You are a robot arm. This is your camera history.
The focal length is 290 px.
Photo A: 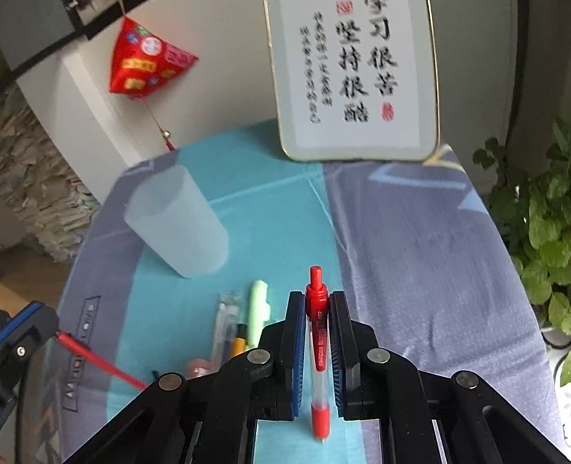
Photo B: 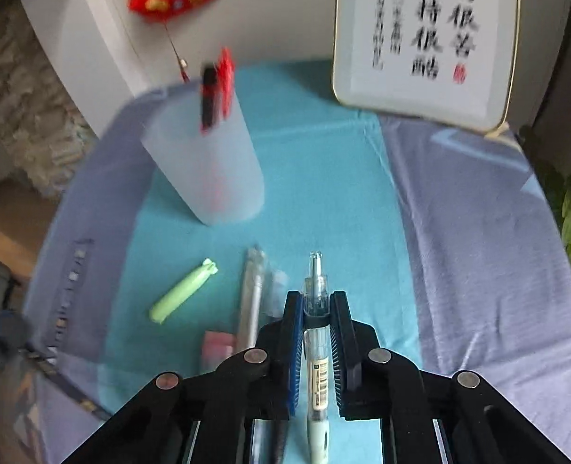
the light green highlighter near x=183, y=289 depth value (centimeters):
21.2
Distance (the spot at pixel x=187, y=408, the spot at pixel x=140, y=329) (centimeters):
17.1
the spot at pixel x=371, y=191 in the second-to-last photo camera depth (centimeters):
29.1
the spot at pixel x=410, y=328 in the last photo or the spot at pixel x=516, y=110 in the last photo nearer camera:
spot at pixel x=410, y=328 in the last photo
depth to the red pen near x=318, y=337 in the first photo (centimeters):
11.7
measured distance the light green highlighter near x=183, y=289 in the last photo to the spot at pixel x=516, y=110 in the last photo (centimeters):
85.3
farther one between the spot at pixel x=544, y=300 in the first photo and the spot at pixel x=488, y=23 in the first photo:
spot at pixel x=488, y=23 in the first photo
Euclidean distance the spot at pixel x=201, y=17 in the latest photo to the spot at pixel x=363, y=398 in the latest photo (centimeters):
68.8
